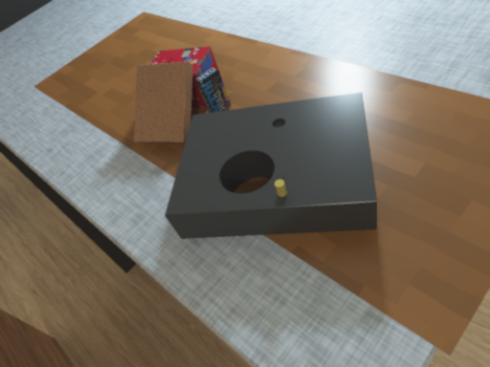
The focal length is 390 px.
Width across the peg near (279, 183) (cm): 0.8
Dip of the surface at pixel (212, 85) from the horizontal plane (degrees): 90
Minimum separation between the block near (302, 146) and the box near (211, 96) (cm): 3.7
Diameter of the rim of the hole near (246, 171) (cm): 5.0
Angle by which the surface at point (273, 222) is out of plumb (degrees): 0
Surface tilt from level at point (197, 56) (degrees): 1
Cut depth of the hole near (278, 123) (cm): 0.4
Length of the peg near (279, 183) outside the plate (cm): 1.3
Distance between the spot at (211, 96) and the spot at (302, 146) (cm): 15.1
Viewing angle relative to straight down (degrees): 43
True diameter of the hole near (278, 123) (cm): 1.3
